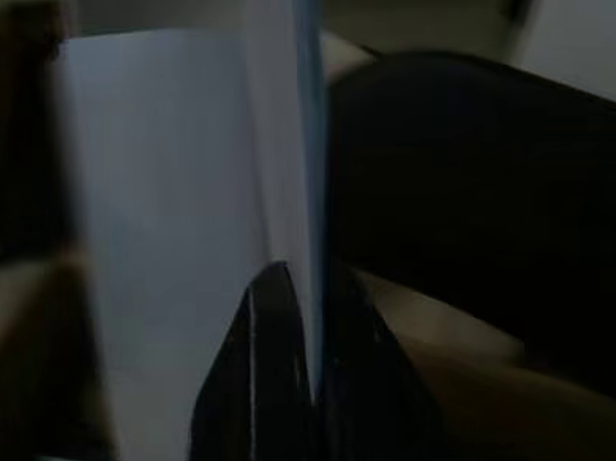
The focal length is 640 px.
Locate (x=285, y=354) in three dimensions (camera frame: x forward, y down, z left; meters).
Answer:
(0.078, 0.015, 0.003)

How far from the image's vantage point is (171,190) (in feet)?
0.458

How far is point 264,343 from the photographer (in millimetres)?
79

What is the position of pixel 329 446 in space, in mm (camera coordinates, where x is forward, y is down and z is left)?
(70, 23, -2)

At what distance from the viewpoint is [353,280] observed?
88 mm

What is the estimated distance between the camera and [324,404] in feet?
0.242

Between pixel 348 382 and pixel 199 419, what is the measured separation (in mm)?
17

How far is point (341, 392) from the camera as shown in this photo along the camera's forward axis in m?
0.073

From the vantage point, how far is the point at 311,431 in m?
0.070

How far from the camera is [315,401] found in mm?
74

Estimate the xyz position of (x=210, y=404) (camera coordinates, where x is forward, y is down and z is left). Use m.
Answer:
(0.074, 0.020, 0.011)

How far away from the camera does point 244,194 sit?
13.8 cm

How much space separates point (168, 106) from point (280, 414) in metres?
0.091

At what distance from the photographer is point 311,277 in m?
0.083
